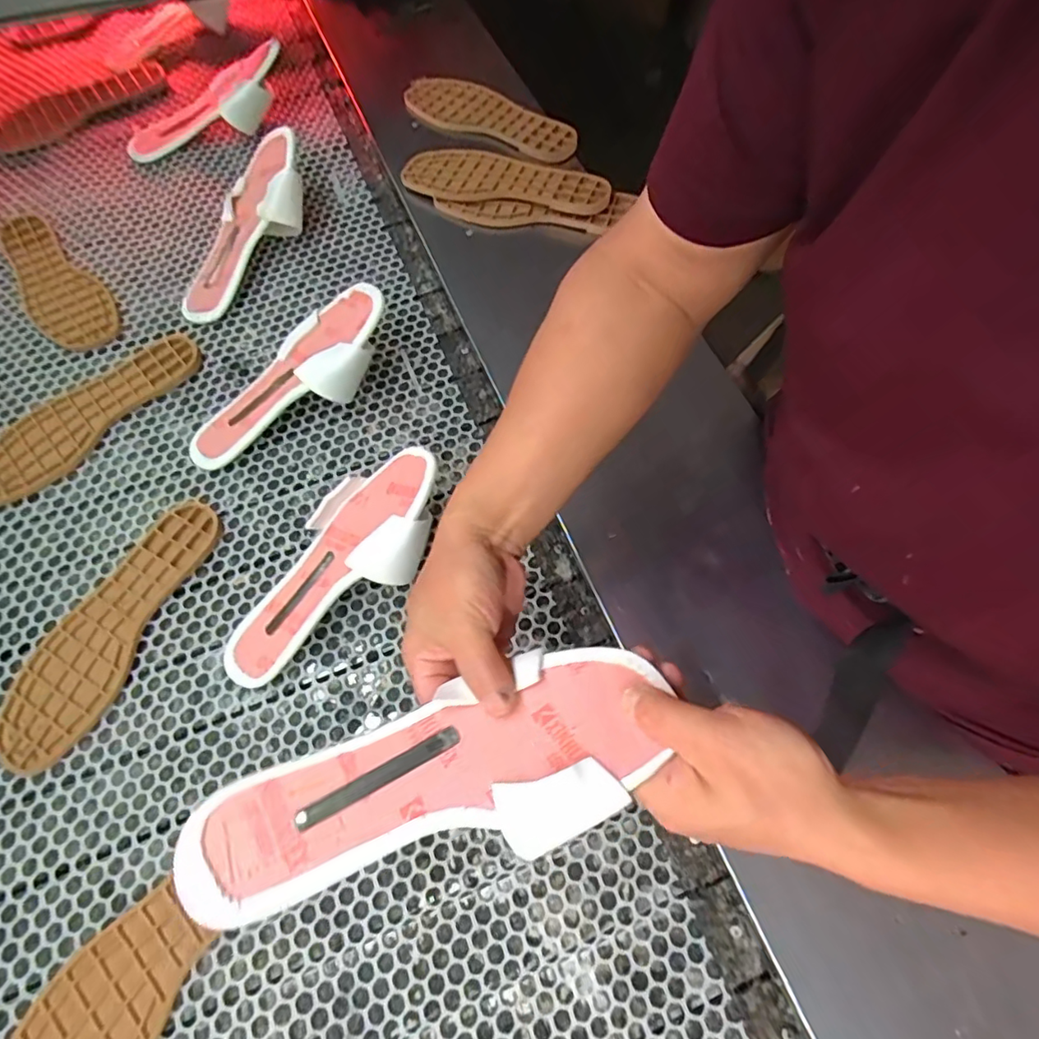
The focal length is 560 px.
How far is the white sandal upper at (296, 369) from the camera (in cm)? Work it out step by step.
Edge pixels: (377, 288), (204, 470)
Real size ≈ 26.5 cm
Size in pixels = √((377 - 204)² + (470 - 288)²) = 251 px
Depth = focal length × real size / size in pixels = 560 × 26.5 / 251 = 59.1 cm
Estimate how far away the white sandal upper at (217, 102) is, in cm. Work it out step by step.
Edge pixels: (128, 155), (280, 46)
Real size ≈ 26.2 cm
Size in pixels = √((280 - 128)² + (155 - 46)²) = 187 px
Depth = focal length × real size / size in pixels = 560 × 26.2 / 187 = 78.5 cm
